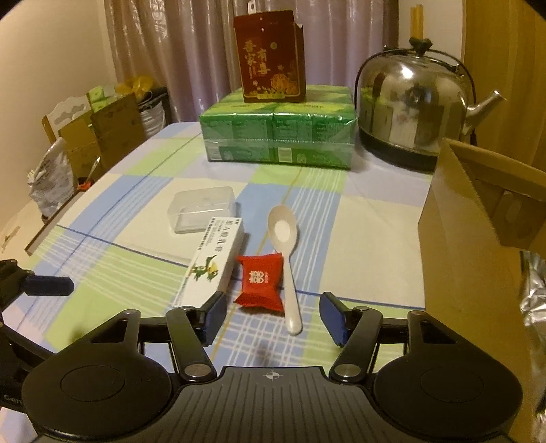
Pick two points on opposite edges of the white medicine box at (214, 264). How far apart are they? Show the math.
Actual size ≈ 4.3 cm
Edges: (193, 256), (232, 272)
Size in the image = √((232 - 193)² + (272 - 256)²) = 42 px
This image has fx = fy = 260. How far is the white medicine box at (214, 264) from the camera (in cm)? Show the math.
Distance = focal length · actual size / size in the image = 260 · 4.3 / 42 = 26.6 cm
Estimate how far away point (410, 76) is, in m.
0.325
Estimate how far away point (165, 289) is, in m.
0.257
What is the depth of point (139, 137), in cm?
117.9
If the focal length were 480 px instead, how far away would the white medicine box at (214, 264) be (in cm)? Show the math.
Distance = focal length · actual size / size in the image = 480 · 4.3 / 42 = 49.1 cm
